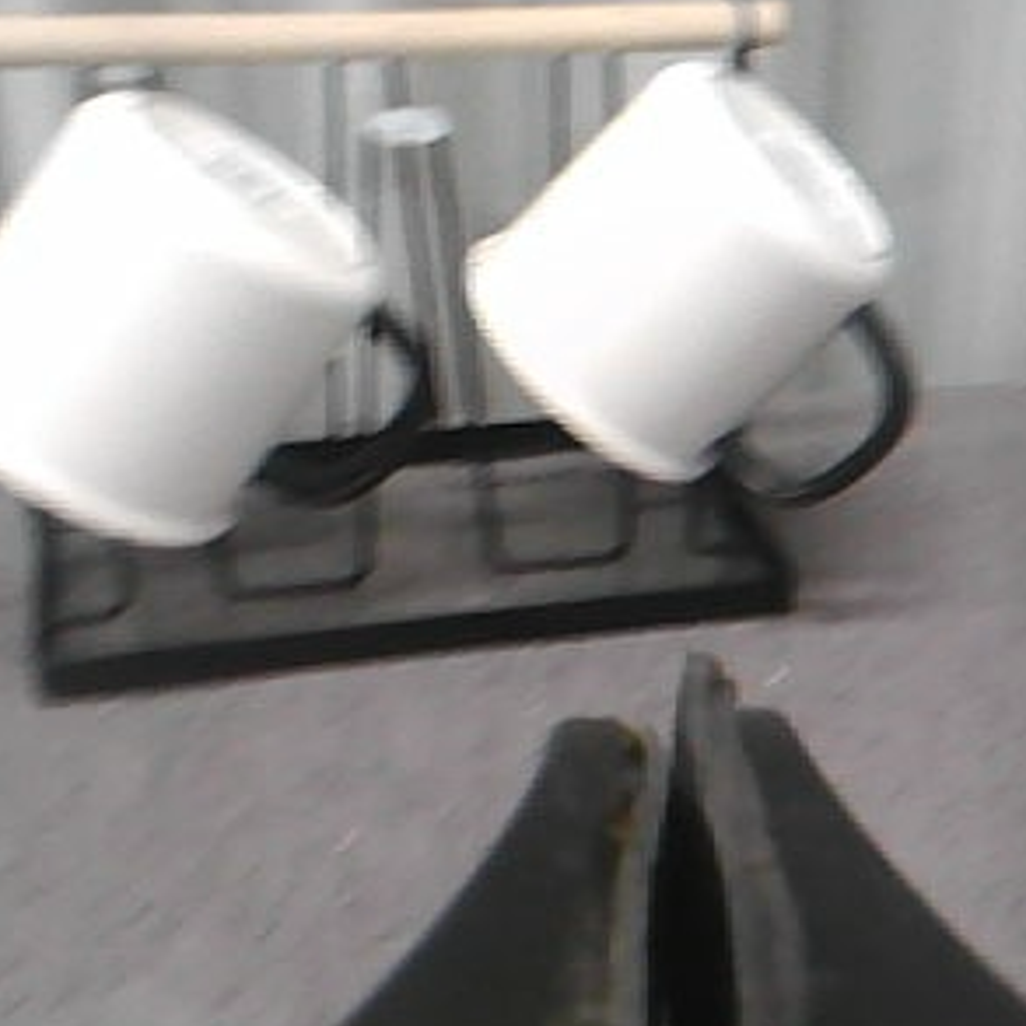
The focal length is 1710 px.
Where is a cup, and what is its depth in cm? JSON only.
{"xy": [117, 358], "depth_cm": 42.1}
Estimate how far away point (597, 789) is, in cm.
10.6
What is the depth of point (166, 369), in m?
0.424
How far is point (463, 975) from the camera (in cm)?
8.2
